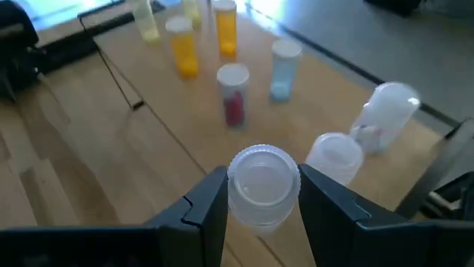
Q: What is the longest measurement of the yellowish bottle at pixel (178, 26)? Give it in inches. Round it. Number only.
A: 3
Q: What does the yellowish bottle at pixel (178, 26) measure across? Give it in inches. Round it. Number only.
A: 1
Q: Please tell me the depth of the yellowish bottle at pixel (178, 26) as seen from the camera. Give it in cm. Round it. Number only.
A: 24
